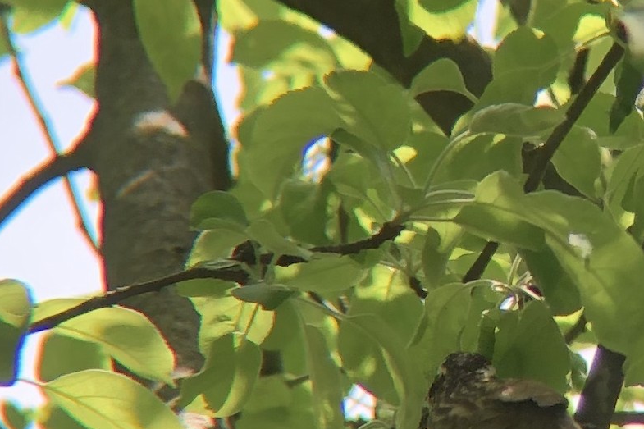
- Can you estimate how far the green leaf located at (594,271) is from the thin twig located at (210,272) (cm)? Number only.
= 17.9
- What's the depth to the yellow-green leaf located at (127,420) (cm)? Number only.
= 78.8
- I'd like the distance from the camera to the spot at (501,149). (in cm) Number only.
= 85.4
